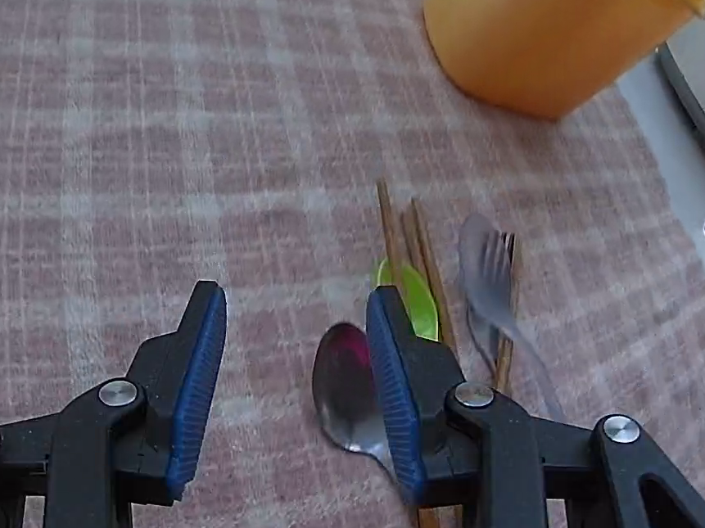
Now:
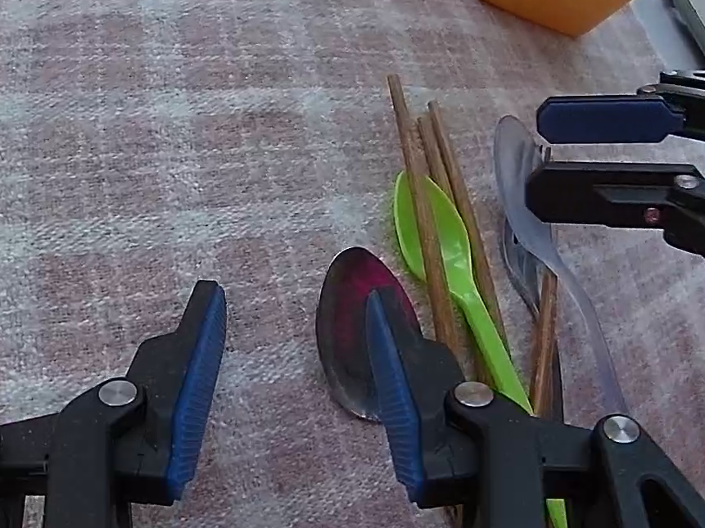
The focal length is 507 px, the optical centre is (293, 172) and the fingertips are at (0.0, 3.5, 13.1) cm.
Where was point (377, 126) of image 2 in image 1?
[367, 220]
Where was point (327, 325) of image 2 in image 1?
[321, 376]
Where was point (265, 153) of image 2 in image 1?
[276, 245]
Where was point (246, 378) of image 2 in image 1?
[258, 416]
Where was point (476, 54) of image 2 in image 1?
[458, 148]
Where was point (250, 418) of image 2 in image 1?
[261, 446]
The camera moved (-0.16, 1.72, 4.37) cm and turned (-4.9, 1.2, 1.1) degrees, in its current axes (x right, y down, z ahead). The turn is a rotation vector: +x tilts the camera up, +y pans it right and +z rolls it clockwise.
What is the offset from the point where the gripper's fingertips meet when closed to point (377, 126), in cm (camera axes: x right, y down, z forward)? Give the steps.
In image 1: (367, 220)
Lens distortion: small
With the camera's turn undone = (367, 220) rotated by (4.9, -1.2, -1.1) degrees = (356, 175)
Shift in y = 175 - 126 = 49 px
Pixels from centre = 175 - 172 = 3 px
Depth = (focal length * move down - pixels from centre * move ahead) / shift = (507 * 1.72 - 3 * 4.37) / 49 = (872.04 - 13.11) / 49 = 858.93 / 49 = 17.5 cm
Right of the camera = (x - centre x) * depth / focal length = (377 - 293) * 17.5 / 507 = 2.9 cm
Down from the camera = (y - centre y) * depth / focal length = (126 - 172) * 17.5 / 507 = -1.6 cm
Offset = (right, down, depth) - fingertips = (2.9, -1.6, 17.5) - (0.0, 3.5, 13.1) = (2.9, -5.1, 4.4) cm
Would the fingertips close on that exact spot? no
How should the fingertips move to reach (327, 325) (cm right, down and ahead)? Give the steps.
In image 1: (321, 376)
Lens distortion: too large to triangulate
Estimated depth: about 13.1 cm
Right of the camera = (x - centre x) * depth / focal length = (327 - 293) * 13.1 / 507 = 0.9 cm
Down from the camera = (y - centre y) * depth / focal length = (325 - 172) * 13.1 / 507 = 4.0 cm
Offset = (right, down, depth) - fingertips = (0.9, 4.0, 13.1) - (0.0, 3.5, 13.1) = (0.9, 0.5, 0.0) cm
Would the fingertips close on that exact spot? yes
